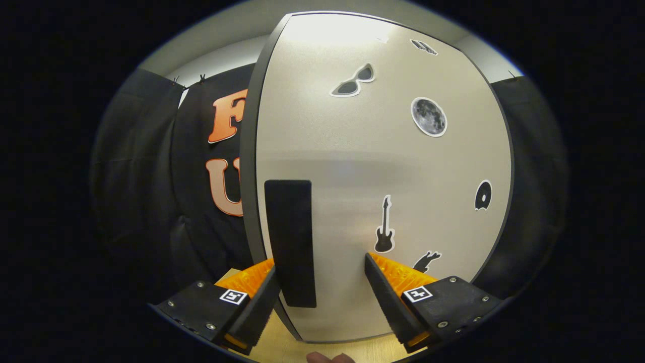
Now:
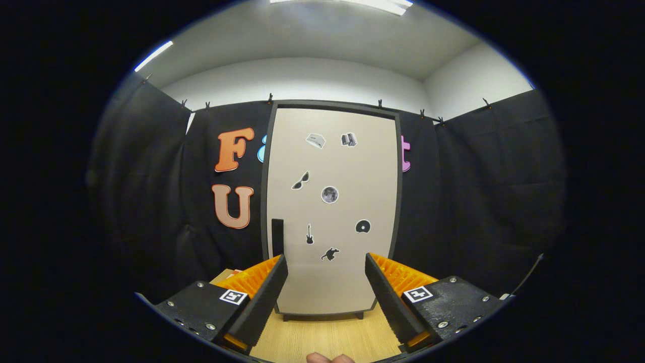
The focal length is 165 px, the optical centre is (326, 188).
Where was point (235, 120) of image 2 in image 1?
[234, 84]
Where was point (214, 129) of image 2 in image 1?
[210, 99]
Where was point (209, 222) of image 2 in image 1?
[207, 209]
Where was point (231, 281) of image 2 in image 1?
on the gripper
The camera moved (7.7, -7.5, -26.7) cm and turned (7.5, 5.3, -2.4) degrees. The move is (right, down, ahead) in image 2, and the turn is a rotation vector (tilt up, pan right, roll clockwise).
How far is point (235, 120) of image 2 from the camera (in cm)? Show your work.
In image 1: (234, 84)
Lens distortion: too large to triangulate
Estimated depth ≈ 94.4 cm
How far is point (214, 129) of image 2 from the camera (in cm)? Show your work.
In image 1: (210, 99)
Lens distortion: too large to triangulate
Estimated depth ≈ 92.0 cm
